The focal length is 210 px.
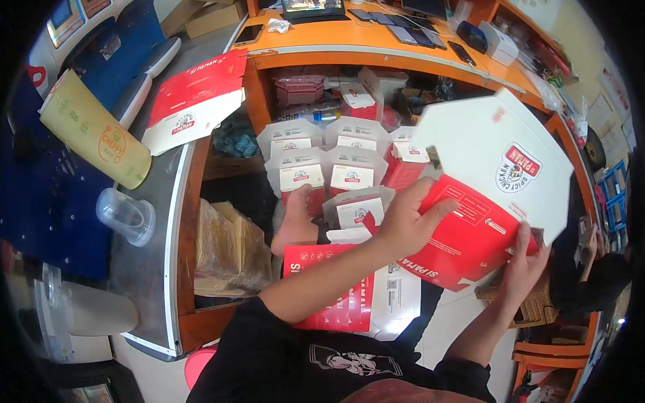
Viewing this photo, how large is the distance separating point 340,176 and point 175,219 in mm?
685

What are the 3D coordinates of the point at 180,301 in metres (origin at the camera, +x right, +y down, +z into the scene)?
(-0.249, 0.177, 0.280)

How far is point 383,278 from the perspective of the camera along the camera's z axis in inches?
18.85

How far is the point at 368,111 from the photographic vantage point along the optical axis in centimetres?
83.4

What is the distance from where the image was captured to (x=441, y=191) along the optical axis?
0.764 ft

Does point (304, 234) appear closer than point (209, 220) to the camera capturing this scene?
No

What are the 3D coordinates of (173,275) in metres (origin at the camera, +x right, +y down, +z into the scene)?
(-0.253, 0.126, 0.279)

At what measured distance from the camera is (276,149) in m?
0.865

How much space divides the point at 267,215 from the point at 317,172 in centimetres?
37.4

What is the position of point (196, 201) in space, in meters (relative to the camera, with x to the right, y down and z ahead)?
(-0.272, 0.000, 0.402)

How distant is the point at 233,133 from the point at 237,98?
59.0 cm

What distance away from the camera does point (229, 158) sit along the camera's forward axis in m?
0.977

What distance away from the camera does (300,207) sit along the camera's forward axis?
60.8 centimetres

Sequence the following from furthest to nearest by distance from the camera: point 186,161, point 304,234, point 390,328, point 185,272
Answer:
1. point 304,234
2. point 390,328
3. point 186,161
4. point 185,272

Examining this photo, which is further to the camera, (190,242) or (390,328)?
(390,328)

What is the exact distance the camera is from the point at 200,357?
286 mm

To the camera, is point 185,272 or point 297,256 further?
point 297,256

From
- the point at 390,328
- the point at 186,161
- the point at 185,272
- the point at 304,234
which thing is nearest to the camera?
the point at 185,272

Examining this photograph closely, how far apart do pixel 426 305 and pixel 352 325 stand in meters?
0.229

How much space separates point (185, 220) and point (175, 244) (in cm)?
6.0

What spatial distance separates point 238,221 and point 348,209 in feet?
1.322

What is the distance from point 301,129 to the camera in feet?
2.813

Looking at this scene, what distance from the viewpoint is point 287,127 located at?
84.5 cm
